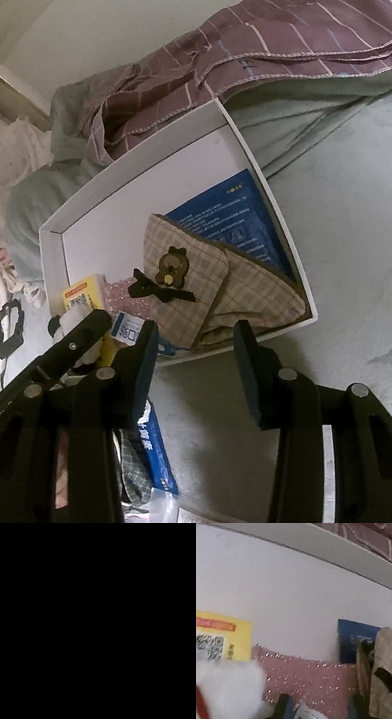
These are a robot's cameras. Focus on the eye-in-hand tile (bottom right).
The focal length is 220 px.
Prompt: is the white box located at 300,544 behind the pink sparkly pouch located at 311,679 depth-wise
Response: yes

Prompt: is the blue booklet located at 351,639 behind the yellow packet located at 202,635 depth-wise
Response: yes

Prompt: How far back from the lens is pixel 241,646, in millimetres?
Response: 144

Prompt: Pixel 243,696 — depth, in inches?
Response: 4.3

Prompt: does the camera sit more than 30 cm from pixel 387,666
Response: no

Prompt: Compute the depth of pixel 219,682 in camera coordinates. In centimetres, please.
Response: 10.2

